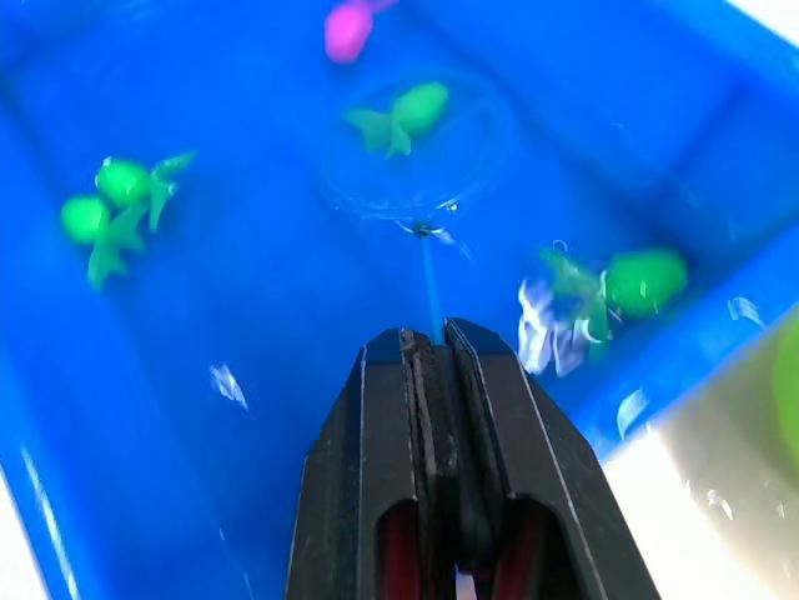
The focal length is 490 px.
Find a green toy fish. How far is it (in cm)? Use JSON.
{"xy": [417, 109], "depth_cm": 18.2}
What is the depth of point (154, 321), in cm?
17.7
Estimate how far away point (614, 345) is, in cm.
15.0
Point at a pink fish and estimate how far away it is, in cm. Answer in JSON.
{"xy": [347, 24], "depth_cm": 19.6}
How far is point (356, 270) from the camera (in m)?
0.173
